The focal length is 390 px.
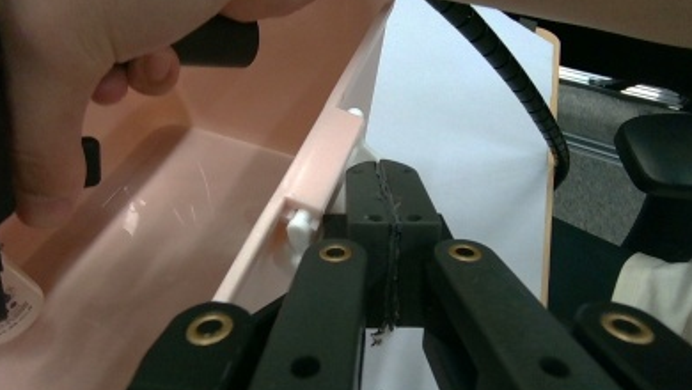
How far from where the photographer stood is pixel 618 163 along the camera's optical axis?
1.127 metres

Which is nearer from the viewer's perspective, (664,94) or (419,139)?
(419,139)

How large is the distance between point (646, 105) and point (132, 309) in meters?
1.636

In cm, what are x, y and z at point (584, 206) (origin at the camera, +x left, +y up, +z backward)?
(-64.3, -3.1, -101.9)

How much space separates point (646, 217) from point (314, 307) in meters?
0.485

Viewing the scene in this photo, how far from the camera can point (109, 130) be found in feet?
0.756

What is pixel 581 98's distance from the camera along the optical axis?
4.305ft

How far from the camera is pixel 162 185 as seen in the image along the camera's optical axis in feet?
0.788

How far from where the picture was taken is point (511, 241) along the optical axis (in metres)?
0.234

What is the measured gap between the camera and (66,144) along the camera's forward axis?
0.098m

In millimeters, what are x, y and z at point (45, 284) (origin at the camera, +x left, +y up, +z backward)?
(152, -45, -196)

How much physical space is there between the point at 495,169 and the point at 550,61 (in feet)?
0.551

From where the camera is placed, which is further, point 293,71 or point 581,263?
point 581,263

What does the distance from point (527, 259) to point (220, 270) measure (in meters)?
0.177

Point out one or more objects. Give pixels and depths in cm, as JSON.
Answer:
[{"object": "small white peg", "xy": [298, 222], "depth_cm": 8.0}, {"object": "outer box wall", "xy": [314, 174], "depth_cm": 8.3}]

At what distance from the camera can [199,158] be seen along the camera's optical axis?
0.256m

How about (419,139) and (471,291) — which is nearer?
(471,291)

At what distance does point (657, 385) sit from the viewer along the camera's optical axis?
0.046 meters
